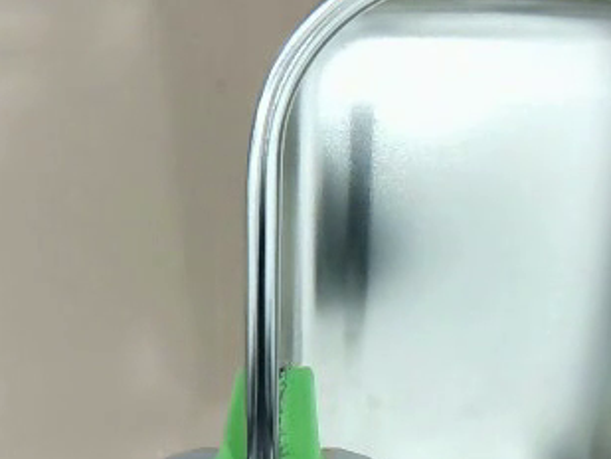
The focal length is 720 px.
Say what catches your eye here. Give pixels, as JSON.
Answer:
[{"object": "steel tin", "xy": [564, 281]}]

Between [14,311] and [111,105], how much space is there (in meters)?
0.108

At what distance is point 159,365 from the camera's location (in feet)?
1.078

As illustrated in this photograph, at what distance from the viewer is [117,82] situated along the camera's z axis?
29.3 cm

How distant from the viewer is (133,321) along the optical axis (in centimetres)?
32.1

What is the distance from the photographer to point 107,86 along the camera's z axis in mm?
293

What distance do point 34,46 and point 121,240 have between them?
9.4 cm

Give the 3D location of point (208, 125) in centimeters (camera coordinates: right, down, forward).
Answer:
(-4.1, -4.4, 30.2)

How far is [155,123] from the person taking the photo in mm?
299

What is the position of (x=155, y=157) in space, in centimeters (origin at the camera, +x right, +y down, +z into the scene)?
(-6.4, -3.1, 30.3)

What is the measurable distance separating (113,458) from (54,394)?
0.147 feet

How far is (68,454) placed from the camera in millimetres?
337

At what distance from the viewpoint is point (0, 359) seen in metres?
0.320

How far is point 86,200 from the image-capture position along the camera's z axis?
305 mm
